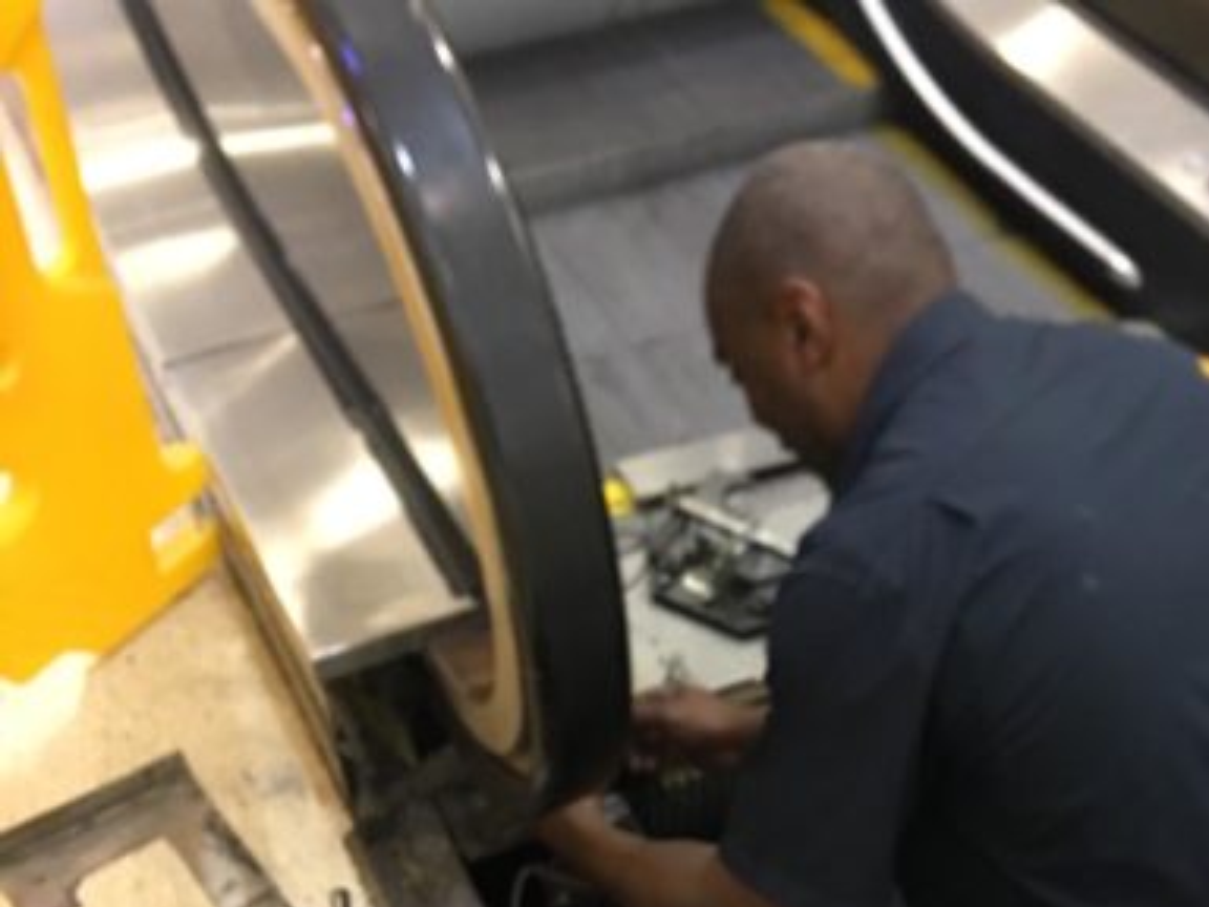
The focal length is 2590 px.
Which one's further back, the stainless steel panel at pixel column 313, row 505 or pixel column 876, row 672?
the stainless steel panel at pixel column 313, row 505
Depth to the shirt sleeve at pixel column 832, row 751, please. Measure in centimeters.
roughly 192 centimeters
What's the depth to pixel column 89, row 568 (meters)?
roughly 2.35 meters
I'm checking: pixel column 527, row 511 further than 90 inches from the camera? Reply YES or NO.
NO
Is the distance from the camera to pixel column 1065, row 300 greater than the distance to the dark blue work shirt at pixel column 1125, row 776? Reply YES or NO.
YES
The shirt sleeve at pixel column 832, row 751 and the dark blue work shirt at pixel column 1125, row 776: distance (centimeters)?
roughly 22 centimeters
